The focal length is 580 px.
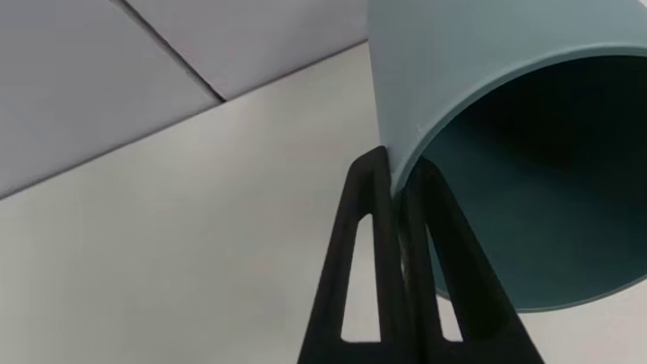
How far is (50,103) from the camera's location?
0.857 feet

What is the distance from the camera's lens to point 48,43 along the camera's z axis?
224 mm

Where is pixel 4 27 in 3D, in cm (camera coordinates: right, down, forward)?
(-11.3, -5.5, 20.8)

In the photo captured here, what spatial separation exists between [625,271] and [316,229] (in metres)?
0.180

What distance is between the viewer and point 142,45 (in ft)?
0.805

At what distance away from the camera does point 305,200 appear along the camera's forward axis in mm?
293

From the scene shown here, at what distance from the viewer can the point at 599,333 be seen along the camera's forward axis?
0.815 feet

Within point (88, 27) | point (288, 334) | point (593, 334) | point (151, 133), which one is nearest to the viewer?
point (88, 27)

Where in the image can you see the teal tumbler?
(486, 27)

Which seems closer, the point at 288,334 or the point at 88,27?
the point at 88,27

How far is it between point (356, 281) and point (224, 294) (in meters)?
0.067

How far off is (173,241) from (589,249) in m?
0.221

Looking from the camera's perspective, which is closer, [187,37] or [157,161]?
[187,37]

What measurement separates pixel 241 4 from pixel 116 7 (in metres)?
0.050

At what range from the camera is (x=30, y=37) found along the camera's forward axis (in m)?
0.217

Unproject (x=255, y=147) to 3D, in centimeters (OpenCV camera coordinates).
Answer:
(-3.5, -1.8, 30.6)

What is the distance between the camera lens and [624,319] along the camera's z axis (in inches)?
9.76

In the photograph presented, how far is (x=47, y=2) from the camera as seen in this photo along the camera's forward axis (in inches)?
7.98
